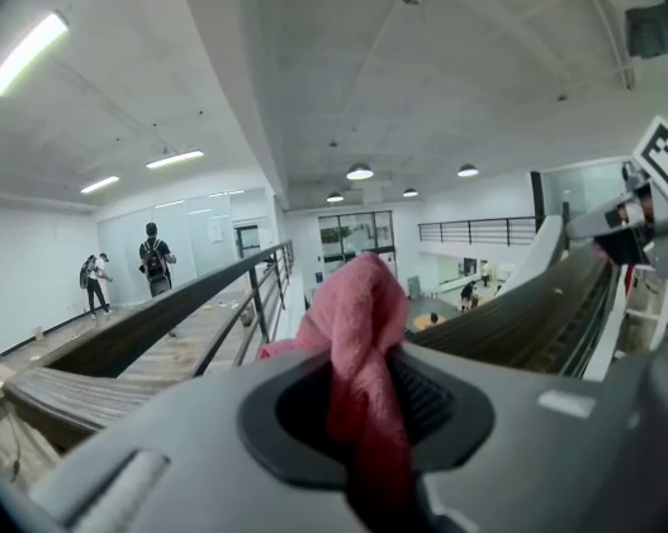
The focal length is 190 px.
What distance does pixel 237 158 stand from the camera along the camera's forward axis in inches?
158.88

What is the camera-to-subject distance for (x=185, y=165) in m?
3.73

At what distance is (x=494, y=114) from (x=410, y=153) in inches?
109.68

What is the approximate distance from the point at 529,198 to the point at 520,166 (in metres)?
0.88

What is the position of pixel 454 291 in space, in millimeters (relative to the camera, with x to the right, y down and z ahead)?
(5830, 1340, 8188)

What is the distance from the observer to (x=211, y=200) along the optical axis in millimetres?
3872

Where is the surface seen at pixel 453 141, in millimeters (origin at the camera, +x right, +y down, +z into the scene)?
(3388, -3608, 4141)

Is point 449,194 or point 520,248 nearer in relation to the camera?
point 520,248

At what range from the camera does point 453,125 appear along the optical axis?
3435mm

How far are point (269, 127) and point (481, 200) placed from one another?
624.7cm

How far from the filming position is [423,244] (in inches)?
316.32

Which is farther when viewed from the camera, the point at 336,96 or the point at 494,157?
the point at 494,157

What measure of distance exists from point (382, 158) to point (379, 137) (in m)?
1.31

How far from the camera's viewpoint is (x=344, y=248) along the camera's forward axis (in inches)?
316.11

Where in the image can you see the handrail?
(525,322)

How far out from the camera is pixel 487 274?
6948mm

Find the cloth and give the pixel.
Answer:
(365, 327)

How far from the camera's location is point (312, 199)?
7058 millimetres

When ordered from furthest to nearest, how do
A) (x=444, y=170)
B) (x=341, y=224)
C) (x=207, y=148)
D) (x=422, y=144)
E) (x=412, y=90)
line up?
1. (x=341, y=224)
2. (x=444, y=170)
3. (x=422, y=144)
4. (x=207, y=148)
5. (x=412, y=90)
